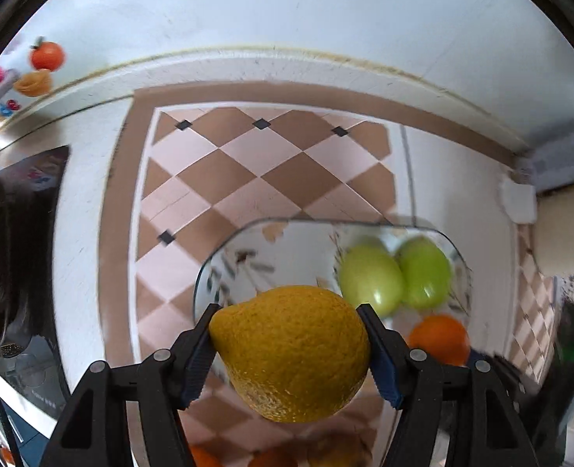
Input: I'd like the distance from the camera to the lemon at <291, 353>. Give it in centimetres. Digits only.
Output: 7.3
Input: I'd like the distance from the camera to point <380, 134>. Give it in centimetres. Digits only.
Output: 24.3
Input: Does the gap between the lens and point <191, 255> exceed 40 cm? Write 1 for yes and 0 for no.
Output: 0
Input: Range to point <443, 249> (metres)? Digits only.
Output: 0.209
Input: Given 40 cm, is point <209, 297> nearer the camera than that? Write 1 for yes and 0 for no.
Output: 1
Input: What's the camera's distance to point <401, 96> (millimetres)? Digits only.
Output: 238
